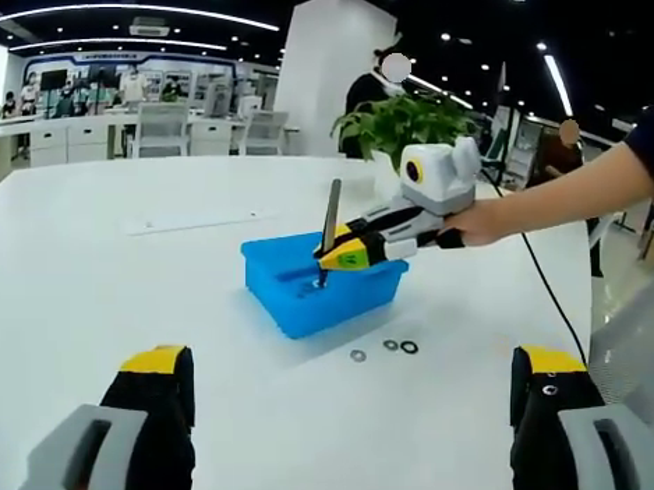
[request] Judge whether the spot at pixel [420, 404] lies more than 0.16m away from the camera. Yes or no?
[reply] Yes.
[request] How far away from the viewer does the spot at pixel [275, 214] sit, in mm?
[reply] 572
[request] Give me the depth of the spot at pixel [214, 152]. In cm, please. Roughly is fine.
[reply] 250
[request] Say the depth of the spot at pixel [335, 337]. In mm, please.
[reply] 289
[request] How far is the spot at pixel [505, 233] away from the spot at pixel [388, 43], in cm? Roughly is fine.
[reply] 395
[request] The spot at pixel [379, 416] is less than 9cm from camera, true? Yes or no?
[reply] No.
